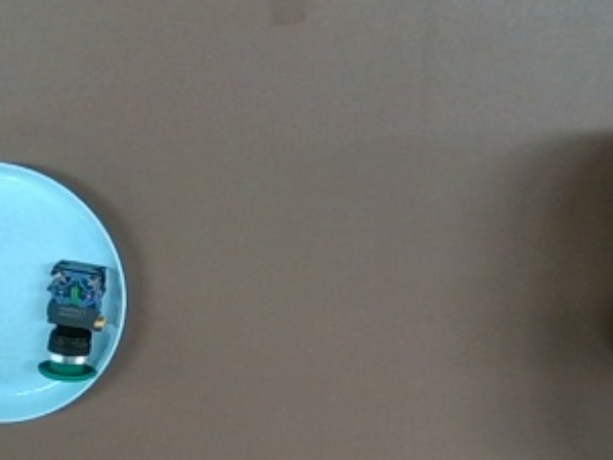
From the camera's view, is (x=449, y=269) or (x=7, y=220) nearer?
(x=7, y=220)

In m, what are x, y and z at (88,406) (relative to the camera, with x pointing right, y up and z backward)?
(-0.158, -0.128, -0.560)

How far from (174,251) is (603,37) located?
32.4 cm

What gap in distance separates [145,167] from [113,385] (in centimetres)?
16.0

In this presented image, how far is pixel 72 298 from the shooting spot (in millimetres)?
518

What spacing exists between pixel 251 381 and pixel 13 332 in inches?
6.83

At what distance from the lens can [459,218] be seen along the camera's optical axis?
560 millimetres

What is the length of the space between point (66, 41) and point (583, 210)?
0.37 m

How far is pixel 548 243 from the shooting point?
56.8cm

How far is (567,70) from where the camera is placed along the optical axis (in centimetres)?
54.8

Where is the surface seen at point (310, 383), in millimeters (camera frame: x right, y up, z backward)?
(2, -111, -571)

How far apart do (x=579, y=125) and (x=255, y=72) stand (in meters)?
0.22

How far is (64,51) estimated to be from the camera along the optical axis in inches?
20.31

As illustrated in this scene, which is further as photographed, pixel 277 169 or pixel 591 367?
pixel 591 367

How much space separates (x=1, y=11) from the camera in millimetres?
508

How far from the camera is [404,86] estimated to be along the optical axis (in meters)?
0.54

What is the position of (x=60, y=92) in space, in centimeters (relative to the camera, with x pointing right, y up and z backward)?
(-16.7, 9.3, -52.0)

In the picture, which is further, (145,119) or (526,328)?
(526,328)

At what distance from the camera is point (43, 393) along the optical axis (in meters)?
0.54

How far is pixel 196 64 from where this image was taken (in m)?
0.53

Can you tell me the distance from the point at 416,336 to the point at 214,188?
17.8 cm
